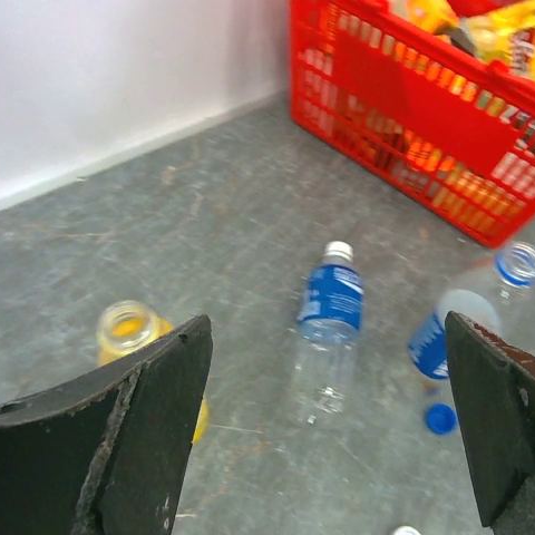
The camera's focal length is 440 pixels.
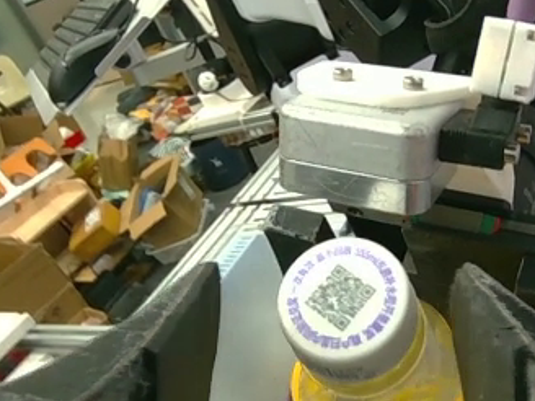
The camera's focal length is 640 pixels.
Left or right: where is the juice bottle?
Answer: right
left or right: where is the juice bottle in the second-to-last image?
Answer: left
